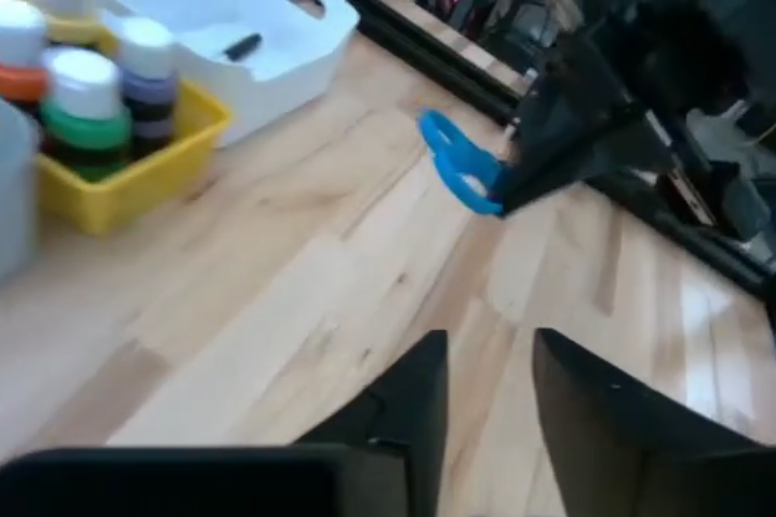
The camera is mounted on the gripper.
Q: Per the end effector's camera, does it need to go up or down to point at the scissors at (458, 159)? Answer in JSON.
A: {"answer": "up"}
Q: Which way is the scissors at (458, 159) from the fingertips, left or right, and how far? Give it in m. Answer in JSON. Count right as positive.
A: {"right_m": -0.008}
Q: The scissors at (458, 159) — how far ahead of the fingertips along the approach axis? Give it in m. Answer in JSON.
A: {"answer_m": 0.118}
